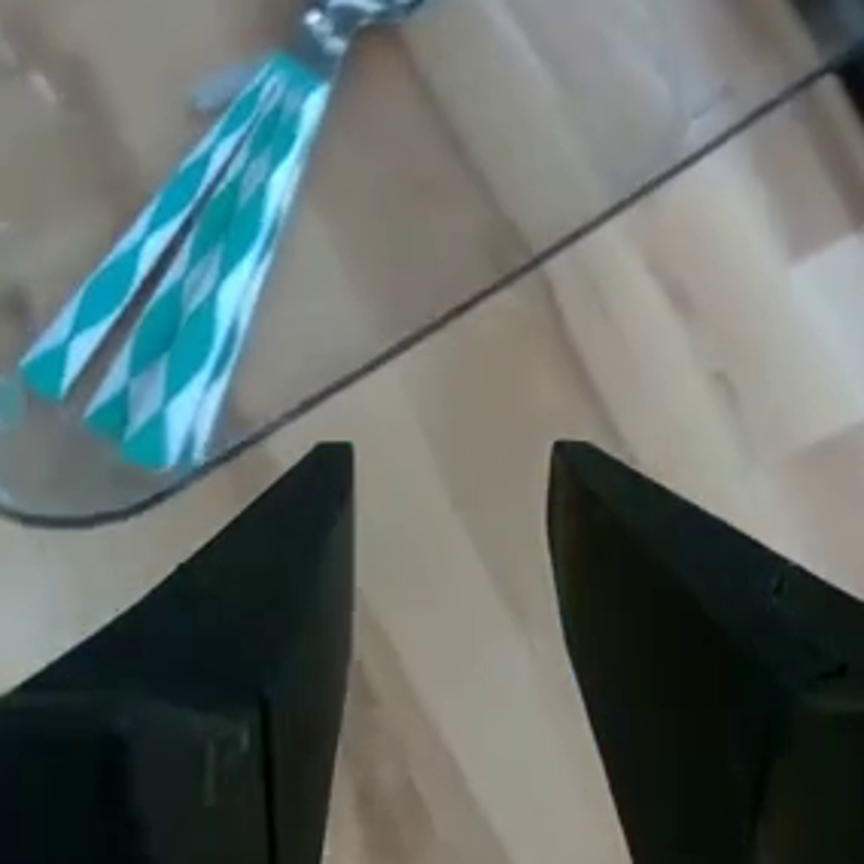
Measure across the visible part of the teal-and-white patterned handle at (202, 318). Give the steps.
True span ≈ 12.2 cm
Edges: (130, 461), (325, 75)
Span in pixels = √((325 - 130)² + (461 - 75)²) = 432 px
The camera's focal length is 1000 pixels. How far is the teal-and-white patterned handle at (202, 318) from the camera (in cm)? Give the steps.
Distance from the camera = focal length · true span / span in pixels = 1000 · 12.2 / 432 = 28.2 cm
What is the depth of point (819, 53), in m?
0.339
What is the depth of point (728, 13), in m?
0.338
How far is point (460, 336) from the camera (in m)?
0.302
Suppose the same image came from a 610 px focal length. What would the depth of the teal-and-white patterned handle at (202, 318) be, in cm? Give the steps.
Distance from the camera = focal length · true span / span in pixels = 610 · 12.2 / 432 = 17.2 cm
